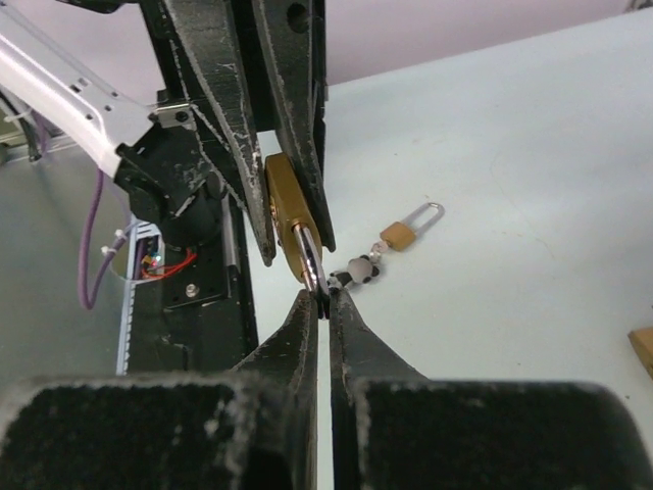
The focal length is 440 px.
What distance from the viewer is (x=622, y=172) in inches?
19.67

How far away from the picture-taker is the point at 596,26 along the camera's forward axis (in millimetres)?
689

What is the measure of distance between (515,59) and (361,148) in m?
0.292

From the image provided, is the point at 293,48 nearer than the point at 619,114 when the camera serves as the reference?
Yes

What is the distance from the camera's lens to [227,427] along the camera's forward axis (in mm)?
32

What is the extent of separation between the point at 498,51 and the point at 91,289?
66.9 centimetres

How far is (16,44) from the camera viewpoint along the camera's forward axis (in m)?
0.366

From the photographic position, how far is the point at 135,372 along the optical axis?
0.426 meters

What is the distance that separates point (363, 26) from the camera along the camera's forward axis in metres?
0.690

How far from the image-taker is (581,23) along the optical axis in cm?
76.0

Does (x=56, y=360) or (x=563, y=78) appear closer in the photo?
(x=56, y=360)

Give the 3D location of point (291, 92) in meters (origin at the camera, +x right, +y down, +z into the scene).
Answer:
(-0.012, -0.052, 0.149)

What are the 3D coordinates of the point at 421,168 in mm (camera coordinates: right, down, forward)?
(119, -95, 547)

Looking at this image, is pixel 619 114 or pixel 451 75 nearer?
pixel 619 114

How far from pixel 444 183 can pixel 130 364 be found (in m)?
0.399

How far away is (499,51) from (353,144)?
29.9 centimetres

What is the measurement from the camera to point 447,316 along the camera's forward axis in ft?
1.379

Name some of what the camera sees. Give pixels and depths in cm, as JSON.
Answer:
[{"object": "small long-shackled padlock", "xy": [405, 230], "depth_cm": 47.9}, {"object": "silver shackle", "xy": [306, 250], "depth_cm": 13.4}]
